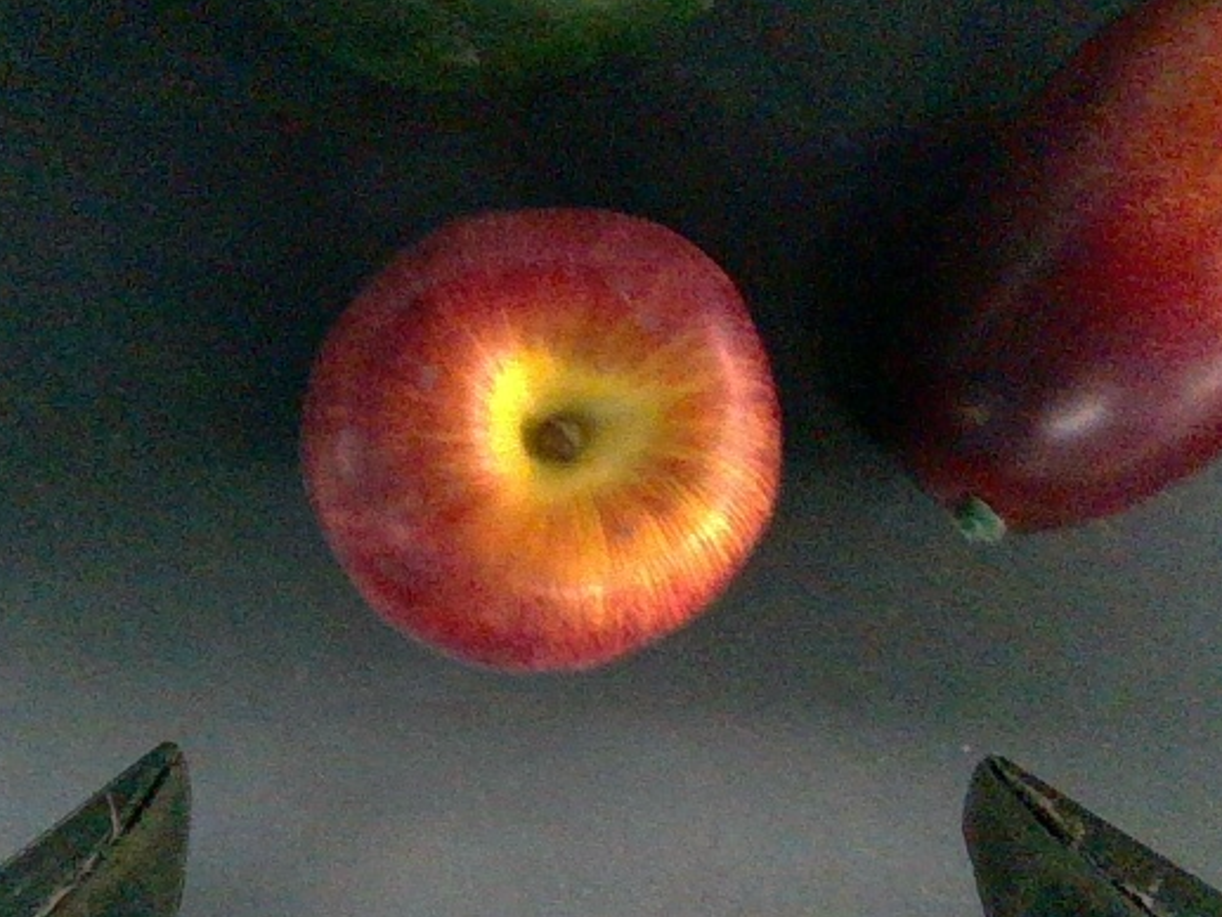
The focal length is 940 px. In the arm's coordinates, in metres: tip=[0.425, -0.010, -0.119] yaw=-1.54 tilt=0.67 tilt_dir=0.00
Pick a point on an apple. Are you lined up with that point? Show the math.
Apple: pixel (542, 419)
Spot straight below the gripper: (524, 748)
Offset right in the image ~ -0.001 m
Offset up in the image ~ 0.049 m
Image right, in the arm's axes = (cos(yaw), sin(yaw)) = (cos(-1.54), sin(-1.54)) = (0.031, -1.000)
Image up, in the arm's axes = (-sin(yaw), cos(yaw)) = (1.000, 0.031)
Move = offset right * image right + offset up * image up = -0.001 * (0.031, -1.000) + 0.049 * (1.000, 0.031) = (0.049, 0.003) m
Goal = tip + move = (0.425, -0.010) + (0.049, 0.003) = (0.474, -0.007) m
Length of the move = sqrt(0.049**2 + 0.003**2) = 0.049 m
Lined up (within 0.02 m)? 0.049 >= 0.02, so no
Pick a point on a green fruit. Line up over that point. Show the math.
Green fruit: pixel (412, 41)
Spot straight below the gripper: (524, 748)
Offset right in the image ~ -0.023 m
Offset up in the image ~ 0.124 m
Image right, in the arm's axes = (cos(yaw), sin(yaw)) = (cos(-1.54), sin(-1.54)) = (0.031, -1.000)
Image up, in the arm's axes = (-sin(yaw), cos(yaw)) = (1.000, 0.031)
Move = offset right * image right + offset up * image up = -0.023 * (0.031, -1.000) + 0.124 * (1.000, 0.031) = (0.123, 0.027) m
Goal = tip + move = (0.425, -0.010) + (0.123, 0.027) = (0.548, 0.017) m
Length of the move = sqrt(0.123**2 + 0.027**2) = 0.126 m
Lined up before moving (within 0.02 m)? 0.126 >= 0.02, so no
